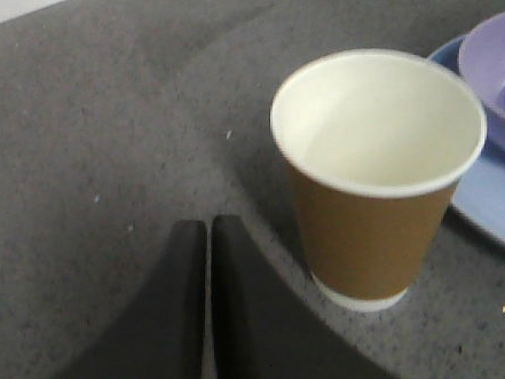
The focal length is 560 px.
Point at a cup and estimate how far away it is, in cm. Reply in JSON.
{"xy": [372, 173], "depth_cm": 29.4}
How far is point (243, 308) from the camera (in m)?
0.08
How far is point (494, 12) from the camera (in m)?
0.47
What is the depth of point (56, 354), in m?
0.31
